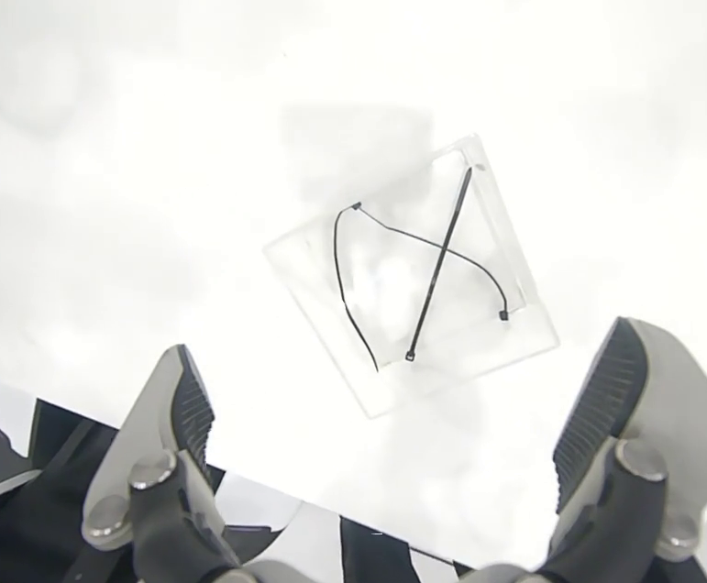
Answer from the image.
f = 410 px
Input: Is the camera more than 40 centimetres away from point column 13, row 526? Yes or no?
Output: Yes
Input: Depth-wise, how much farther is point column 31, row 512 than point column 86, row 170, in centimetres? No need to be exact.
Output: 37 centimetres
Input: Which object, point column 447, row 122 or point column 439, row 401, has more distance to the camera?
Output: Point column 439, row 401
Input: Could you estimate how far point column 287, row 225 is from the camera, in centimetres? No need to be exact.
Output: 21 centimetres
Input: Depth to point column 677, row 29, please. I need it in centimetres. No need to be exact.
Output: 16 centimetres
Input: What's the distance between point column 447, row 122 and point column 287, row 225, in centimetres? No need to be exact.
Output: 9 centimetres
